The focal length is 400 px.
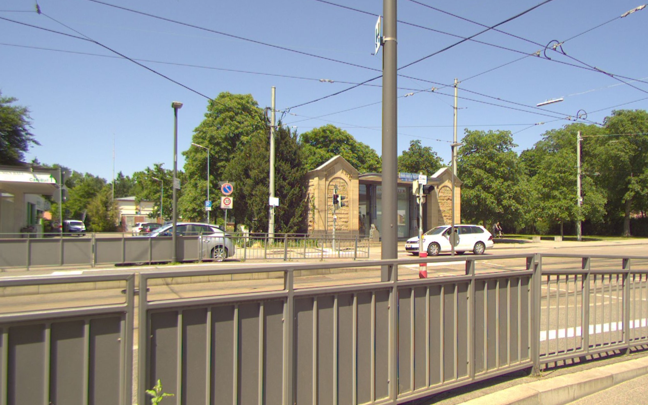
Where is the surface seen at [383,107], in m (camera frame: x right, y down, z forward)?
(0.40, -0.61, 2.69)

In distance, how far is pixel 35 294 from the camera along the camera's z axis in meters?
8.17

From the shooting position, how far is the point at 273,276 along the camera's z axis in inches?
440

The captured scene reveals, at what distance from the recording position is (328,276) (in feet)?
36.3

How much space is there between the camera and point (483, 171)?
33.0 meters

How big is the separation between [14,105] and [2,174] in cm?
1200

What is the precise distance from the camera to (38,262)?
10932mm

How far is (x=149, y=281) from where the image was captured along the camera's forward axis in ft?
31.5

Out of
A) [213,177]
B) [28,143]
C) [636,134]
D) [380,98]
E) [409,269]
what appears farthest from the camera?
[636,134]

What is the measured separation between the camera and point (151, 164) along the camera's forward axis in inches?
2348

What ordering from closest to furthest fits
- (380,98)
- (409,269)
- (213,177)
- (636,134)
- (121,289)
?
1. (380,98)
2. (121,289)
3. (409,269)
4. (213,177)
5. (636,134)

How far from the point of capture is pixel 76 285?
29.3 ft

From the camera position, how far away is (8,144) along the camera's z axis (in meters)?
26.4

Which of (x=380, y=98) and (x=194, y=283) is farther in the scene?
(x=194, y=283)

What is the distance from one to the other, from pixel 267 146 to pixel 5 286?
662 inches

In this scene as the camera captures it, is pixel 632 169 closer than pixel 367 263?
No

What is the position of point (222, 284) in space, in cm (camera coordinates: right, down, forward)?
(-242, 188, 971)

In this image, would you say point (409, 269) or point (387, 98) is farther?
point (409, 269)

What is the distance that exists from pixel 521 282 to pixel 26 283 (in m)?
11.1

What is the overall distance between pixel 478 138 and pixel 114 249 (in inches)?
1166

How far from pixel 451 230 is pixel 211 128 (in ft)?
88.0

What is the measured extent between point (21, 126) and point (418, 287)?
29.9 meters

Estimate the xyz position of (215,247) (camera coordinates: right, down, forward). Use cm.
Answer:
(-384, 155, 1452)
